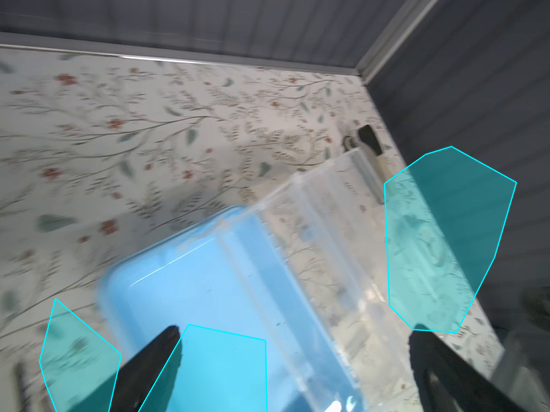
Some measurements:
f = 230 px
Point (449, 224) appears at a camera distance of 56.4 cm.
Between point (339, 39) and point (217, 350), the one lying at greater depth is point (339, 39).
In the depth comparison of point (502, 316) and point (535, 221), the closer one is point (535, 221).
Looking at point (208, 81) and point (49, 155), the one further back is point (208, 81).
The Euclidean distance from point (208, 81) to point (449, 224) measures 63.8 cm.
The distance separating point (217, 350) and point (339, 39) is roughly 63.3 cm.
